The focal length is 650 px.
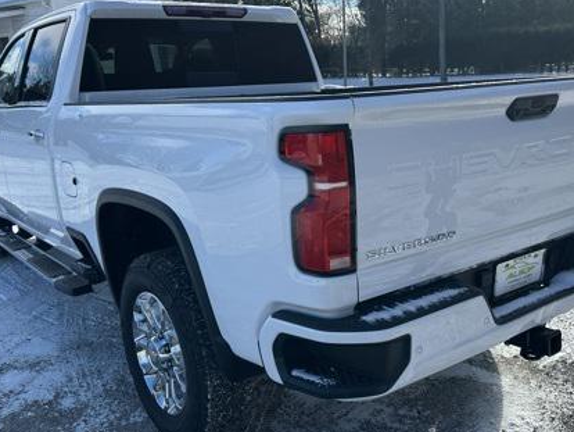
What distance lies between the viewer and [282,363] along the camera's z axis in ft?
7.48

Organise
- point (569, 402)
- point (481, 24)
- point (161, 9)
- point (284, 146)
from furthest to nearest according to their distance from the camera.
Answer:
point (481, 24) > point (161, 9) > point (569, 402) > point (284, 146)

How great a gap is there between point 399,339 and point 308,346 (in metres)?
0.32

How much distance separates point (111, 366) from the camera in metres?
3.99

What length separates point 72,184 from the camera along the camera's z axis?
11.9 ft

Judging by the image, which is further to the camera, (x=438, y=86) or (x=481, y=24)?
(x=481, y=24)

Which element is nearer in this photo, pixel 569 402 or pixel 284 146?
pixel 284 146

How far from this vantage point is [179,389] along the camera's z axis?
3.01m

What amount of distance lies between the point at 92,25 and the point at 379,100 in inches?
97.1

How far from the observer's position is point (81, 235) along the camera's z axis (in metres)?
3.72

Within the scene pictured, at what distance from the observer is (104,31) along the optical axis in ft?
13.2

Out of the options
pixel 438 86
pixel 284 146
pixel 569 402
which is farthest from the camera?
pixel 569 402

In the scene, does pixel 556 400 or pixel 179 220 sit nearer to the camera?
pixel 179 220

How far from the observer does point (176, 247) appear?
3034 mm

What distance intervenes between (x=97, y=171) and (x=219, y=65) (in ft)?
4.80

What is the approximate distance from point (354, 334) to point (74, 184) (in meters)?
2.12

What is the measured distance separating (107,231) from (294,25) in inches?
88.7

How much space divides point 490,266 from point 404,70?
39241 mm

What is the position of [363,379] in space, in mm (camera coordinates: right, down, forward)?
(267, 565, 2232)

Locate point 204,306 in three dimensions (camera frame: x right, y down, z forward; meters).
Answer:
(-0.33, 0.36, 2.62)

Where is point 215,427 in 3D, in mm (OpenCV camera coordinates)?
(-306, 910, 2820)

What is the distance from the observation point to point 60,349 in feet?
14.0

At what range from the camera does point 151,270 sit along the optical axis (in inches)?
115
